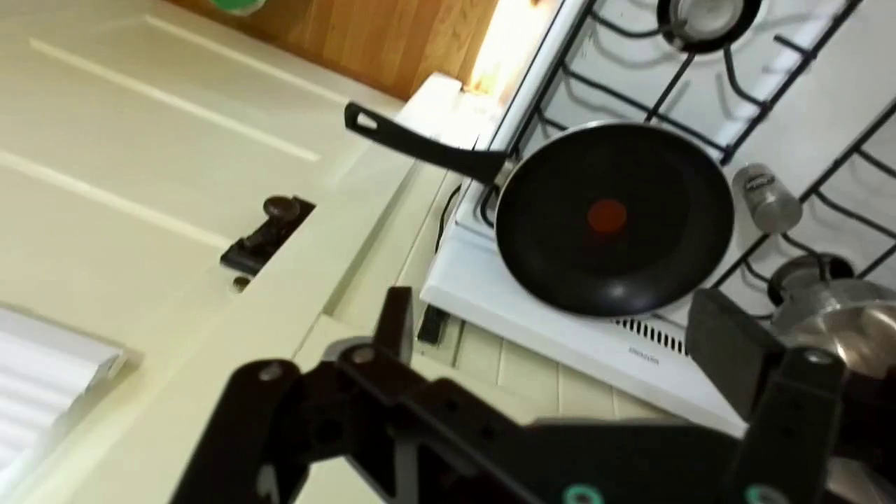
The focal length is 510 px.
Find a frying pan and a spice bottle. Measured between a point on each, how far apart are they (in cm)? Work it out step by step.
Frying pan: at (629, 238), depth ≈ 62.5 cm
Spice bottle: at (768, 199), depth ≈ 53.6 cm
Difference across the image ≈ 11.9 cm
Depth difference = 62.5 − 53.6 = 8.9 cm
Straight-line distance = √(difference across the image² + depth difference²) = √(11.9² + 8.9²) = 14.9 cm
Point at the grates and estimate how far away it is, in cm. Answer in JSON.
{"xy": [766, 106], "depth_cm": 57.5}
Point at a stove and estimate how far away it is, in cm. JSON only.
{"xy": [827, 118], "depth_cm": 57.1}
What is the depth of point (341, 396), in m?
0.11
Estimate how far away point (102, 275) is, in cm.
68.2
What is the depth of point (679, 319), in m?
0.73
